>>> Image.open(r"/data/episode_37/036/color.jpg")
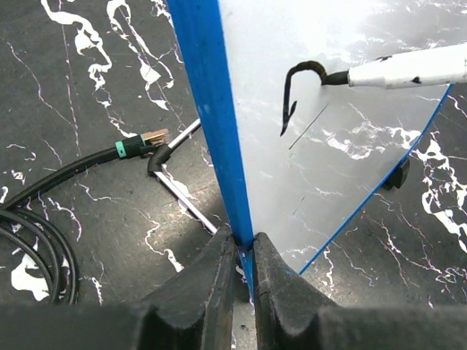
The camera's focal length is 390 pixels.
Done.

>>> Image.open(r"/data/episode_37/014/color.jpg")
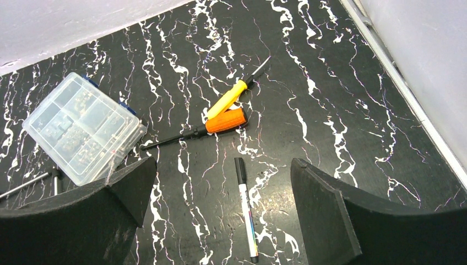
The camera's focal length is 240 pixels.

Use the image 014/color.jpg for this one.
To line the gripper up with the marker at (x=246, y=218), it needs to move 1.0 inches to the right.
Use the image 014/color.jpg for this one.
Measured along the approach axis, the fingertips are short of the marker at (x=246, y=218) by 1.4 inches.
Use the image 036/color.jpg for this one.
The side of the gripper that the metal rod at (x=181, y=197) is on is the left.
